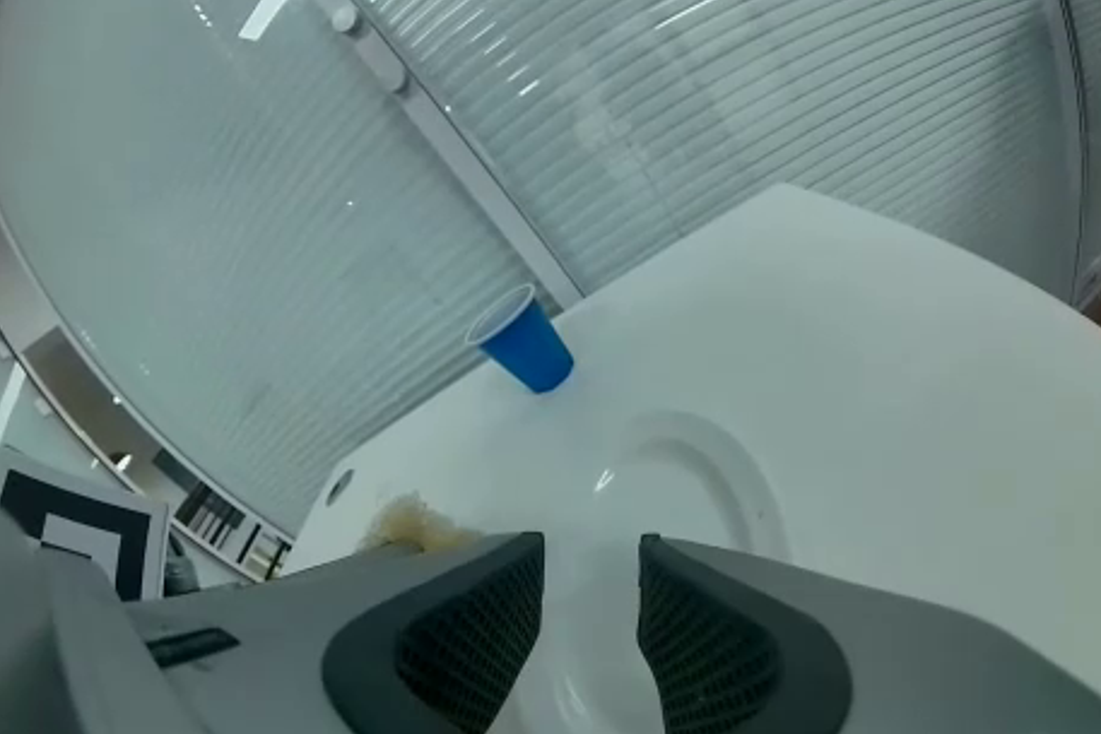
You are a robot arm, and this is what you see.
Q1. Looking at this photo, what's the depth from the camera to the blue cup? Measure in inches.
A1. About 11.1 inches.

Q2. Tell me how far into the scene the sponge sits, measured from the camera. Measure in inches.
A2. It's 6.9 inches away.

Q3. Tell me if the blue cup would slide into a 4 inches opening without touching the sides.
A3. Yes.

